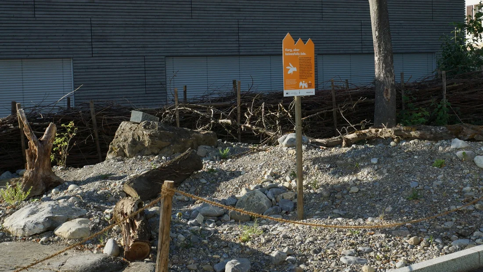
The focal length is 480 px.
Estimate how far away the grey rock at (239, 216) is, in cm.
638.7
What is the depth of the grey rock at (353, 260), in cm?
480.1
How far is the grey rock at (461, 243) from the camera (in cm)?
514.5
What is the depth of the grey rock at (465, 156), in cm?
716.8
